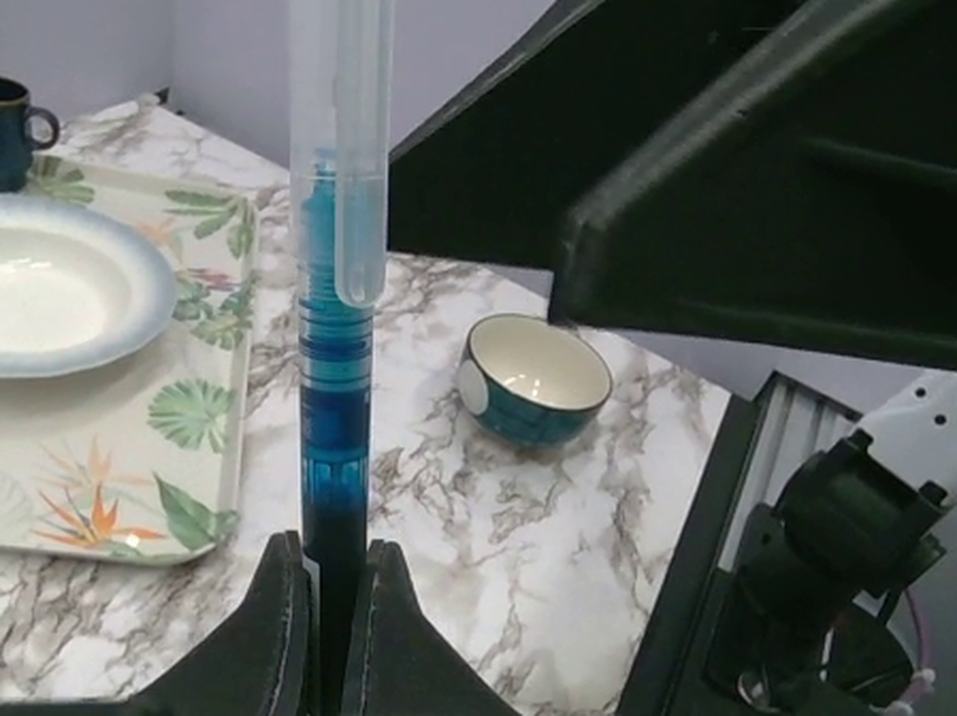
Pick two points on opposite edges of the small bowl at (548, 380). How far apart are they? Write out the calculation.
True size ≈ 10.9 cm
Edge pixels: (467, 340), (589, 421)
Size in the image = sqrt((589 - 467)^2 + (421 - 340)^2) = 146 px
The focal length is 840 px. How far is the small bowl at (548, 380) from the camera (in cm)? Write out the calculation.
Depth = focal length * true size / size in the image = 840 * 10.9 / 146 = 62.7 cm
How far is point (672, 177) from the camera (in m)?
0.094
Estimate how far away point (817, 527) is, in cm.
50.5
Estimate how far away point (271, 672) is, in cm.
8.6
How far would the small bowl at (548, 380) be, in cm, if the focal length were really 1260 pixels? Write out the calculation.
Depth = focal length * true size / size in the image = 1260 * 10.9 / 146 = 94.1 cm
